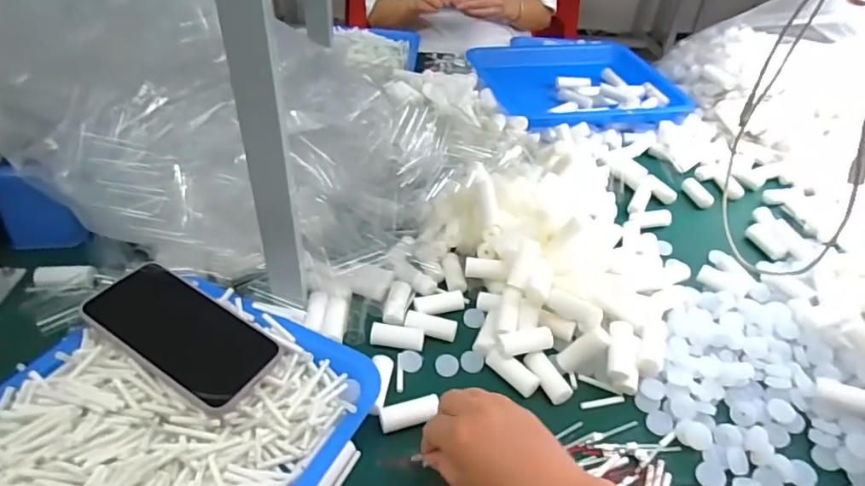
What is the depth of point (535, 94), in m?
0.865
